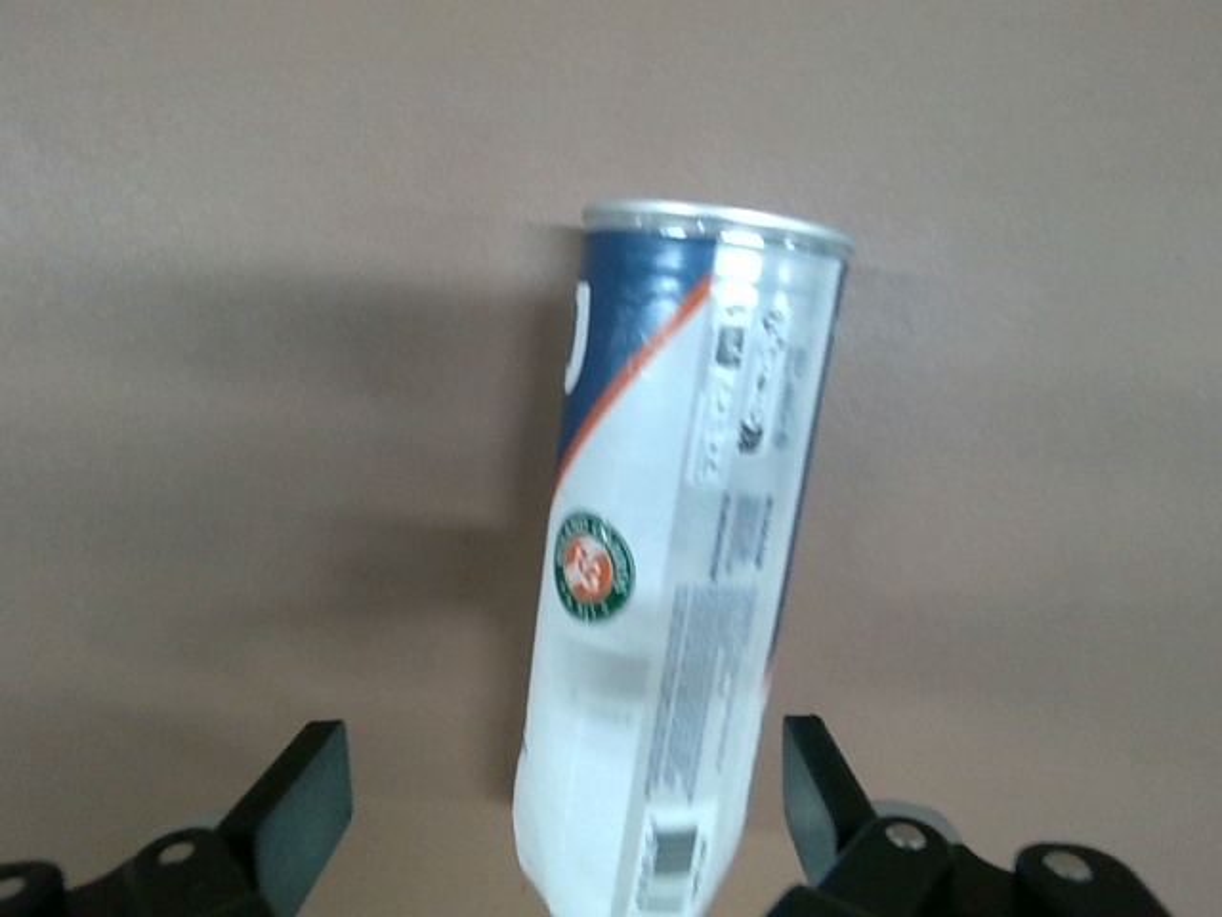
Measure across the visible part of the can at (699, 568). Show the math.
Physical size ≈ 6.8 cm
Opposite edges: (545, 549), (787, 579)
Size in pixels = sqrt((787 - 545)^2 + (579 - 549)^2) = 244 px
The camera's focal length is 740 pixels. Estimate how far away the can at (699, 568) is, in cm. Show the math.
Distance from the camera = focal length * physical size / size in pixels = 740 * 6.8 / 244 = 20.6 cm
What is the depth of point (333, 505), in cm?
25.8
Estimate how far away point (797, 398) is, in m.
0.19
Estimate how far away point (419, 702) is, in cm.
27.3
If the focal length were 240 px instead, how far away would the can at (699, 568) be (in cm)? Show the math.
Distance from the camera = focal length * physical size / size in pixels = 240 * 6.8 / 244 = 6.7 cm
